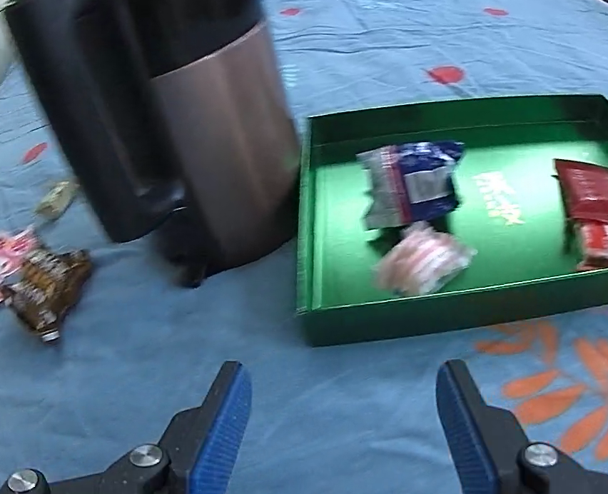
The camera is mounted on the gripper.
distance from camera to point (262, 293) (millimetres):
291
distance from camera to point (447, 6) (millimetres):
669
distance from camera to point (187, 231) (millimetres):
294
distance from camera to point (473, 42) (millimetres):
527
distance from camera to point (403, 380) (millimetres):
220
distance from camera to point (111, 426) (millimetres):
235
measured depth of point (300, 310) (millimetres):
235
Distance (point (300, 310), point (262, 293)) (millimetres):
62
